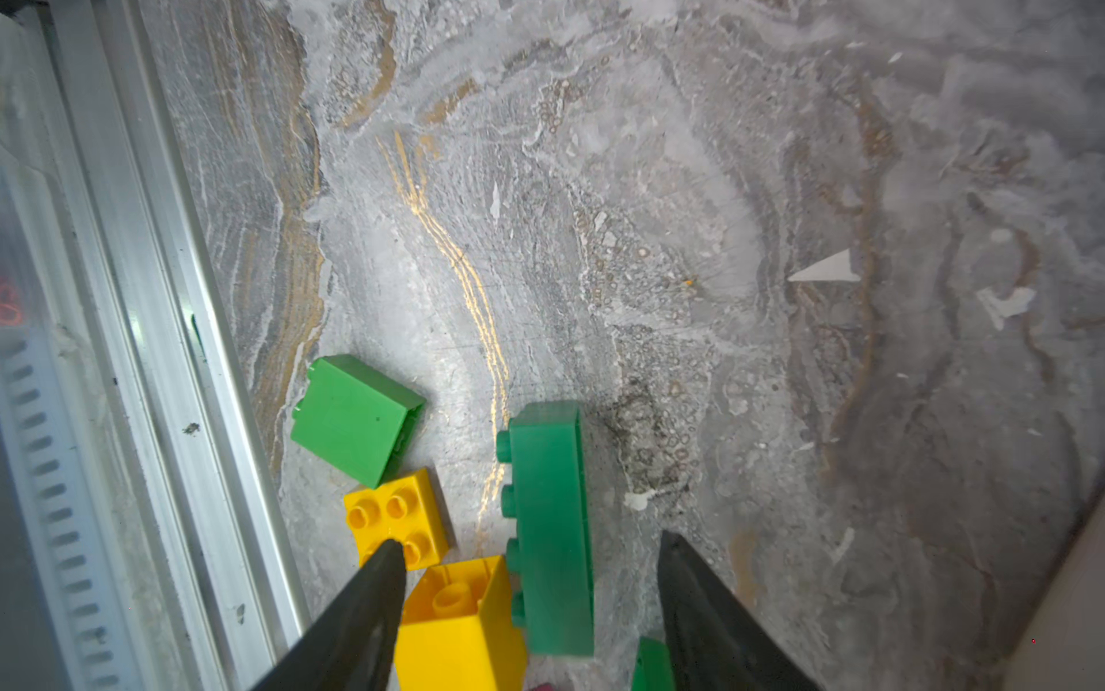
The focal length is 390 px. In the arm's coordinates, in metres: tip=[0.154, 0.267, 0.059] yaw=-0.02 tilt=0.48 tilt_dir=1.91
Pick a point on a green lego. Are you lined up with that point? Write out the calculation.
Green lego: at (538, 442)
Spot straight below the gripper: (533, 525)
Offset right in the image ≈ 0.002 m
Offset up in the image ≈ 0.023 m
Image right, in the arm's axes = (cos(yaw), sin(yaw)) = (cos(-0.02), sin(-0.02)) = (1.000, -0.020)
Image up, in the arm's axes = (-sin(yaw), cos(yaw)) = (0.020, 1.000)
Move = offset right * image right + offset up * image up = 0.002 * (1.000, -0.020) + 0.023 * (0.020, 1.000) = (0.002, 0.023) m
New position = tip + move = (0.154, 0.267) + (0.002, 0.023) = (0.156, 0.290) m
Length of the move = sqrt(0.002^2 + 0.023^2) = 0.023 m
Lined up (within 0.02 m)? 0.023 >= 0.02, so no
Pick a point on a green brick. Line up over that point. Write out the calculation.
Green brick: at (650, 660)
Spot straight below the gripper: (533, 525)
Offset right in the image ≈ 0.036 m
Offset up in the image ≈ -0.051 m
Image right, in the arm's axes = (cos(yaw), sin(yaw)) = (cos(-0.02), sin(-0.02)) = (1.000, -0.020)
Image up, in the arm's axes = (-sin(yaw), cos(yaw)) = (0.020, 1.000)
Move = offset right * image right + offset up * image up = 0.036 * (1.000, -0.020) + (-0.051) * (0.020, 1.000) = (0.035, -0.052) m
New position = tip + move = (0.154, 0.267) + (0.035, -0.052) = (0.189, 0.215) m
Length of the move = sqrt(0.035^2 + (-0.052)^2) = 0.063 m
Lined up before the move (within 0.02 m)? 0.063 >= 0.02, so no
